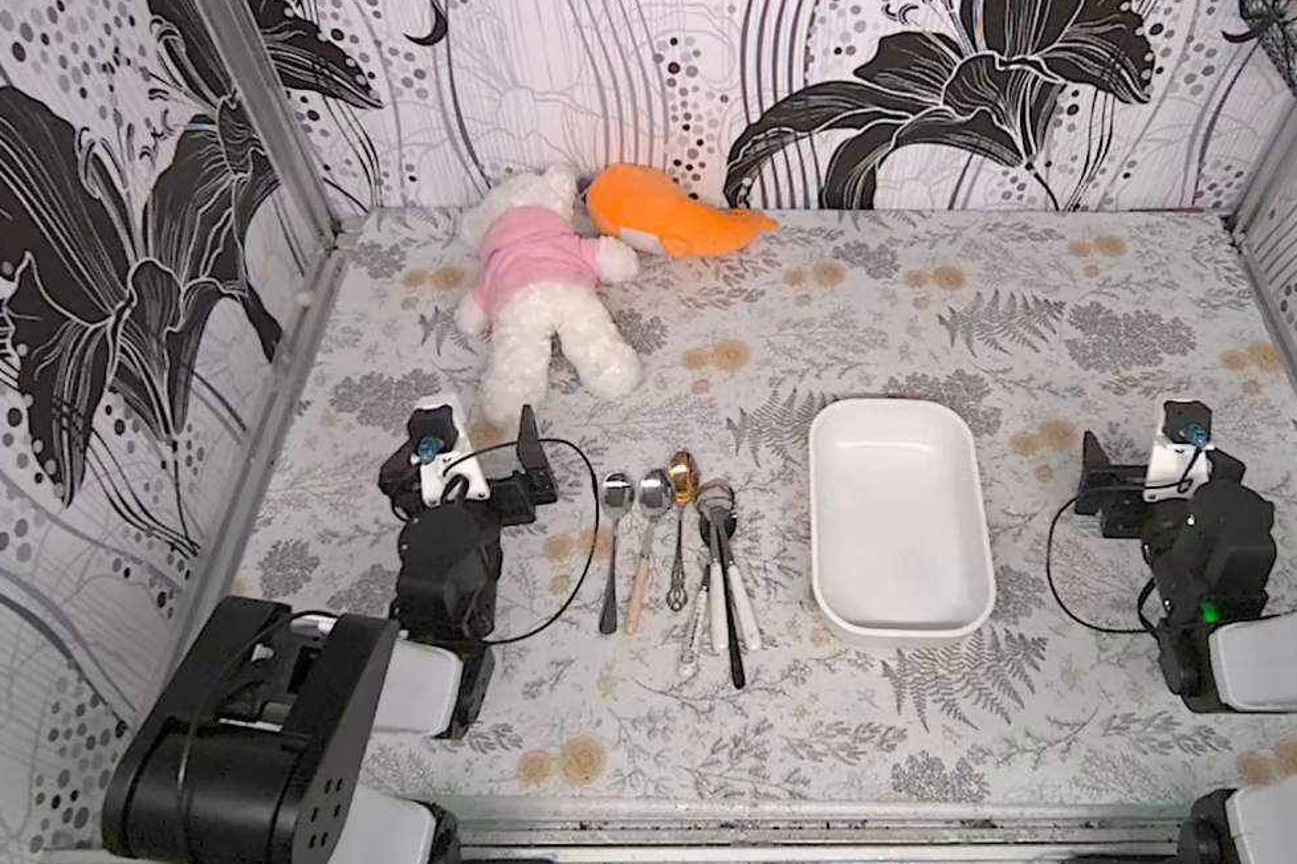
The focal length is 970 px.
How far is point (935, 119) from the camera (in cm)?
116.9
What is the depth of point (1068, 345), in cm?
111.6
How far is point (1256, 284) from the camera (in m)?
1.234
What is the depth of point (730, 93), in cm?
114.0
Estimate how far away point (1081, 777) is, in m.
0.818
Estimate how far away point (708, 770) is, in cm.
82.5
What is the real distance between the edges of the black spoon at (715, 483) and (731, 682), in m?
0.198
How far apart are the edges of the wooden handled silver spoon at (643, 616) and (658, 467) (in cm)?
14.5
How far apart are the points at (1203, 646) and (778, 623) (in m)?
0.366
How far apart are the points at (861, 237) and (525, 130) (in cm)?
43.7
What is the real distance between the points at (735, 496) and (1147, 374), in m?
0.487
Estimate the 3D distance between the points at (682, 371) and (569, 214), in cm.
23.4
